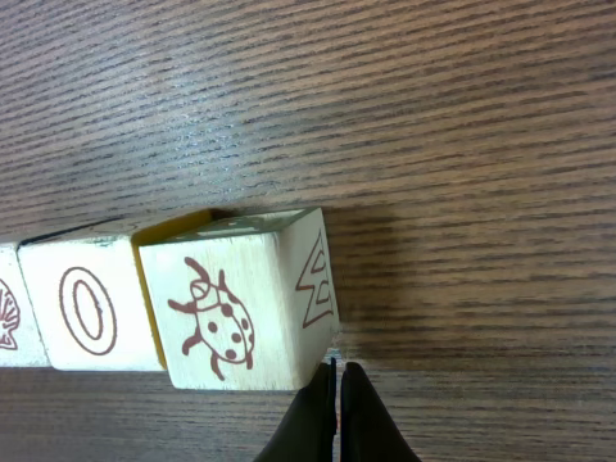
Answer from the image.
From the camera, how far is the spot at pixel (x=392, y=186), in cm? Format: JSON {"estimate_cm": 9}
how far the spot at pixel (x=30, y=139) from the spot at pixel (x=433, y=377)
(in cm) Format: JSON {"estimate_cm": 13}
Is it the case that the spot at pixel (x=30, y=139) is closer to the camera than the spot at pixel (x=293, y=116)? Format: JSON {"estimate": false}
how far between the spot at pixel (x=392, y=186) and the spot at pixel (x=293, y=116)
(in cm) Format: JSON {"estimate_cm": 3}
Let me know the depth of the spot at pixel (x=521, y=367). (in cm) Format: JSON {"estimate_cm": 9}
Which is at less depth: the spot at pixel (x=152, y=393) or the spot at pixel (x=404, y=213)? Format: JSON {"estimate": "spot at pixel (x=404, y=213)"}
